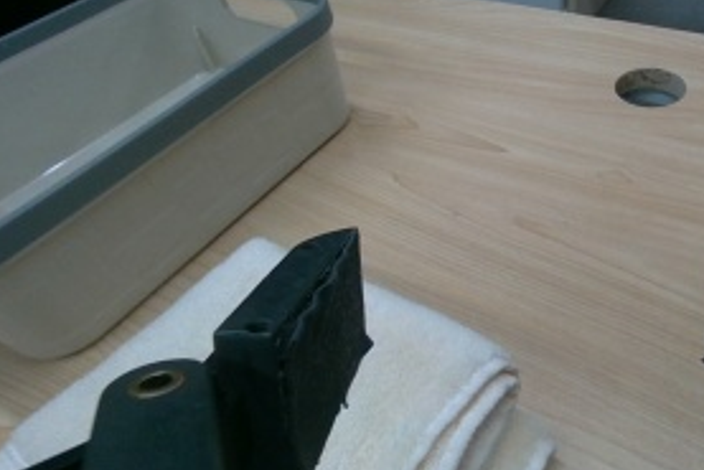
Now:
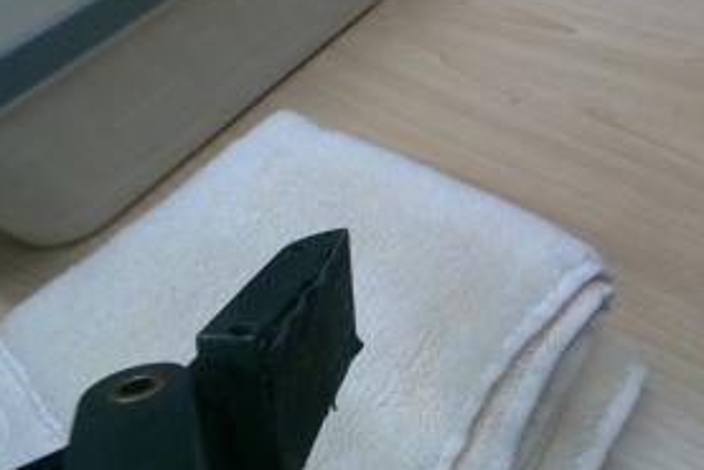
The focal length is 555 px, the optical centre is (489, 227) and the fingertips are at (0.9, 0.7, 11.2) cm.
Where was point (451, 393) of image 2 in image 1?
out of view
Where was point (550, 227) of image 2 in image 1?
[467, 331]
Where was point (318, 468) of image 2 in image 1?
out of view
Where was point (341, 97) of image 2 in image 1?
[308, 215]
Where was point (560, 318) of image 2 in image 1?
[472, 407]
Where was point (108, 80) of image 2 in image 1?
[110, 218]
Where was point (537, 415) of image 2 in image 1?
out of view
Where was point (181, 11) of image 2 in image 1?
[173, 157]
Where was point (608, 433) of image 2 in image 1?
out of view
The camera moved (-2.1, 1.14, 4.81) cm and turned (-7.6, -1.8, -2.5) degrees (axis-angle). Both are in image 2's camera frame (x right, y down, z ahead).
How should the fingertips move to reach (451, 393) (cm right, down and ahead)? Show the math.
In image 1: out of view, so can't triangulate
Depth by eye ≈ 14.8 cm
Right of the camera = (x - centre x) × depth / focal length = (451 - 489) × 14.8 / 555 = -1.0 cm
Down from the camera = (y - centre y) × depth / focal length = (393 - 227) × 14.8 / 555 = 4.4 cm
From the fingertips = (right, down, depth) - fingertips = (-1.0, 4.4, 14.8) - (0.9, 0.7, 11.2) = (-1.9, 3.7, 3.6) cm
Would the fingertips close on that exact spot? no
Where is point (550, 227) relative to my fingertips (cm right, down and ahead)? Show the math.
In image 1: (467, 331)
Lens distortion: small
With the camera's turn undone = (467, 331) rotated by (7.6, 1.8, 2.5) degrees = (482, 256)
Shift in x = 482 - 550 = -68 px
Pixels from centre = 482 - 489 = -7 px
Depth = (focal length × move right - pixels from centre × move ahead) / shift = (555 × (-2.1) - (-7) × 4.81) / (-68) = (-1165.5 - (-33.67)) / (-68) = -1131.83 / (-68) = 16.6 cm
Right of the camera = (x - centre x) × depth / focal length = (550 - 489) × 16.6 / 555 = 1.8 cm
Down from the camera = (y - centre y) × depth / focal length = (227 - 227) × 16.6 / 555 = 0.0 cm
From the fingertips = (right, down, depth) - fingertips = (1.8, 0.0, 16.6) - (0.9, 0.7, 11.2) = (0.9, -0.7, 5.4) cm
Would the fingertips close on that exact spot? no
